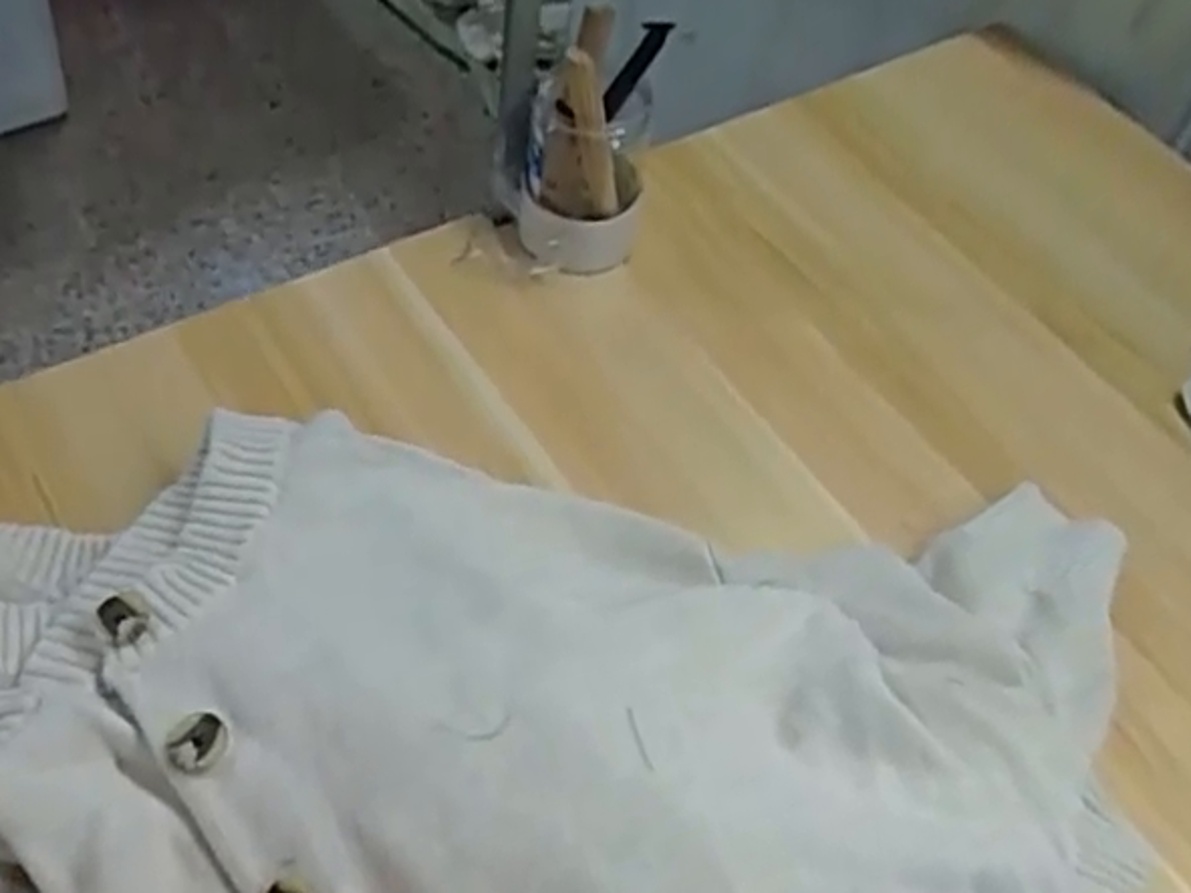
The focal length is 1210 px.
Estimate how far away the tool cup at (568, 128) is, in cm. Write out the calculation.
Opposite edges: (591, 5), (568, 275)
Physical size ≈ 17.9 cm
Apparent size = √((591 − 568)² + (275 − 5)²) = 271 px
Depth = focal length × physical size ÷ apparent size = 1210 × 17.9 ÷ 271 = 79.9 cm
